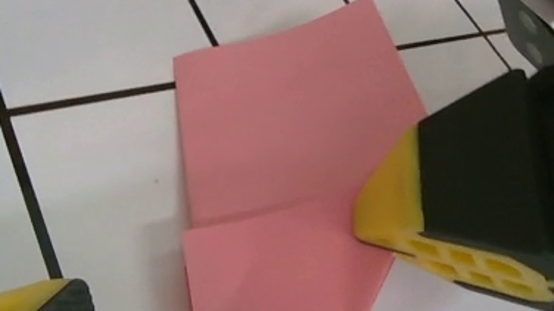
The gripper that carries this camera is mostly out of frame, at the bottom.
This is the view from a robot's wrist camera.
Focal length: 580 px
Prompt: In the direction the gripper is pointing, how far off is the pink sheet at pixel (290, 115)? (Unit: meters) Number only.
Response: 0.174

